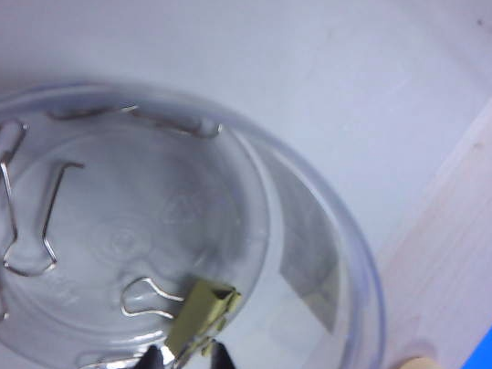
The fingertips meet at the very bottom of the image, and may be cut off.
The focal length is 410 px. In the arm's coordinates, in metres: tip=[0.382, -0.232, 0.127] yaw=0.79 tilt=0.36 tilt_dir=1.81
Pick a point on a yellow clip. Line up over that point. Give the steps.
Yellow clip: pixel (202, 321)
Going straight down, the gripper lands at: (176, 276)
Gap right in the picture ~ 0.006 m
Gap up in the picture ~ -0.011 m
Picture right, in the arm's axes = (cos(yaw), sin(yaw)) = (cos(0.79), sin(0.79)) = (0.704, 0.710)
Picture up, in the arm's axes = (-sin(yaw), cos(yaw)) = (-0.710, 0.704)
Move = gap right * picture right + gap up * picture up = 0.006 * (0.704, 0.710) + (-0.011) * (-0.710, 0.704) = (0.012, -0.003) m
New position = tip + move = (0.382, -0.232) + (0.012, -0.003) = (0.394, -0.235) m
Length of the move = sqrt(0.012**2 + (-0.003)**2) = 0.012 m
Lined up before moving (within 0.02 m)? 0.012 < 0.02, so yes
